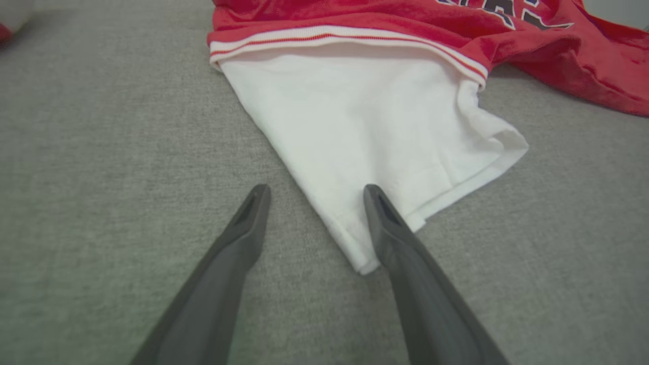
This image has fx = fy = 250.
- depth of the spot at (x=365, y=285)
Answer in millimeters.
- 88mm
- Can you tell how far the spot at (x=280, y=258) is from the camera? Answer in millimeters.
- 89mm
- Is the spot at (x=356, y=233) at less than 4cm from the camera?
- no
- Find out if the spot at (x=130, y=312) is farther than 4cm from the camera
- yes
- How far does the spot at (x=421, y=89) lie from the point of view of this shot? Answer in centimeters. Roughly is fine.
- 14cm
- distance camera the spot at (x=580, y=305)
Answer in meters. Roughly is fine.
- 0.09m
